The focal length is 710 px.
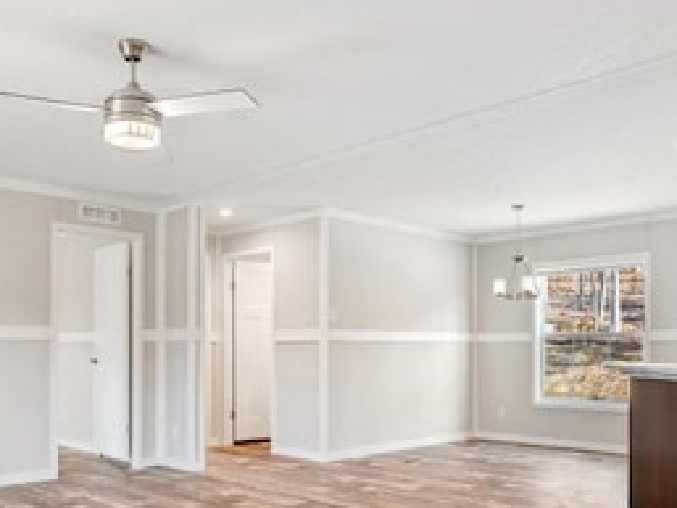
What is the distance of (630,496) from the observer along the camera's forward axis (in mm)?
4803

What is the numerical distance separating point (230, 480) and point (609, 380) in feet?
14.7

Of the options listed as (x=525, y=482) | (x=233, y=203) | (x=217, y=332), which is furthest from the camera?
(x=217, y=332)

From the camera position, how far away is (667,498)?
4.37 m

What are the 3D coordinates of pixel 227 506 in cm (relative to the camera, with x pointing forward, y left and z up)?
(473, 79, -180)

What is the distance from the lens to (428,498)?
513 cm

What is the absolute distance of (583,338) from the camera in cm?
811

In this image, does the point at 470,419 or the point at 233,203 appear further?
the point at 470,419

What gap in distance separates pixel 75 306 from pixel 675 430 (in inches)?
240

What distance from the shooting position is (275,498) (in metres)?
5.05

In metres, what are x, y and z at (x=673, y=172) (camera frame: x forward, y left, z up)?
(6.09, -2.64, 0.59)

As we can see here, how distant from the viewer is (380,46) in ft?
11.7

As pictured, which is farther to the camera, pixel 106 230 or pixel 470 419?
pixel 470 419

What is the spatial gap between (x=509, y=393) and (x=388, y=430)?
5.77ft

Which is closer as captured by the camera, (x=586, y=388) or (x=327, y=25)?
(x=327, y=25)

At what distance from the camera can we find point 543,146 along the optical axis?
17.2 ft

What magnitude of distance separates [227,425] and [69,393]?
1.89m

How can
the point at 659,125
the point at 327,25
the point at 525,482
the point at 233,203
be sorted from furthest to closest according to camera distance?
the point at 233,203 → the point at 525,482 → the point at 659,125 → the point at 327,25

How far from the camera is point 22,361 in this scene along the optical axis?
5.60 metres

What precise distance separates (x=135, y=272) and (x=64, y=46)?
3.55 m

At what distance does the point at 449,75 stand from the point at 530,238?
508 cm

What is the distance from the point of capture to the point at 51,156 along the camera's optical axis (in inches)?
204

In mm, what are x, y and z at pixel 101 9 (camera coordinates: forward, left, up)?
(3098, 1014, 1001)
